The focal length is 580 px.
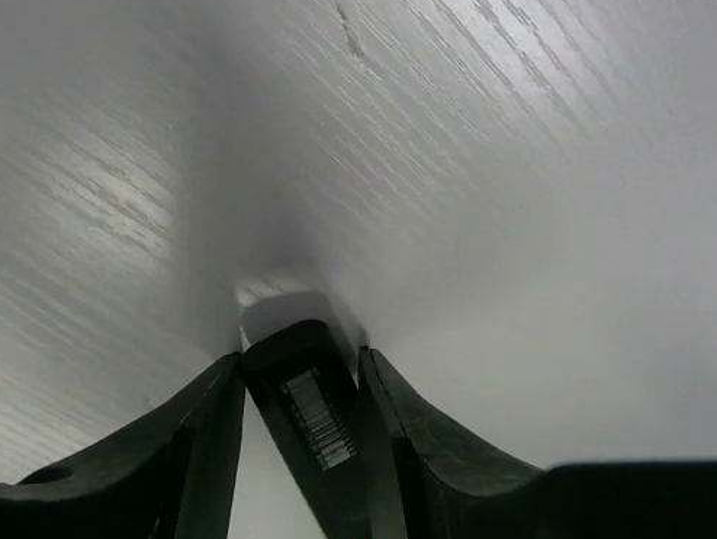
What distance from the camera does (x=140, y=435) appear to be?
8.6 centimetres

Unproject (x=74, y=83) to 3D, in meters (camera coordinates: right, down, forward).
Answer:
(-0.055, -0.036, 0.109)

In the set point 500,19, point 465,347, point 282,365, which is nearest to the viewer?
point 500,19

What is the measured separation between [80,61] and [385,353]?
0.10m

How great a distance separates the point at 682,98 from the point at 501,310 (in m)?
0.06

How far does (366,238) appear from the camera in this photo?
0.444ft

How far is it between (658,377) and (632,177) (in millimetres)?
69

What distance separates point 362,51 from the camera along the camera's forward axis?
11.3 centimetres

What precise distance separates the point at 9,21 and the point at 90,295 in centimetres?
6.1

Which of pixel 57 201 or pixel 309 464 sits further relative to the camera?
pixel 309 464

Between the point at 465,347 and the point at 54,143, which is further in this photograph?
the point at 465,347

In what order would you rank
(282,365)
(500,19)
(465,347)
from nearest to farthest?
(500,19) < (282,365) < (465,347)

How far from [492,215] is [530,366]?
0.168ft

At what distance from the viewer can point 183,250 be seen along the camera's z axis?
0.13 m

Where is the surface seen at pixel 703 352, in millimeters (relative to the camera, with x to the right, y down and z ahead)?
(98, 24, 168)

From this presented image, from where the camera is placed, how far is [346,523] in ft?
0.53

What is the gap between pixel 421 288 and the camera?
0.474 feet

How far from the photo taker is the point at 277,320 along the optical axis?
145mm

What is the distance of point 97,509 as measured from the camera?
4.5cm

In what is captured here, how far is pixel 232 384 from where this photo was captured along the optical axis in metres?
0.12

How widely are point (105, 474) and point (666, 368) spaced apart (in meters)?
0.16

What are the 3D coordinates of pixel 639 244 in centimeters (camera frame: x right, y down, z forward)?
(6.9, -0.6, 14.5)
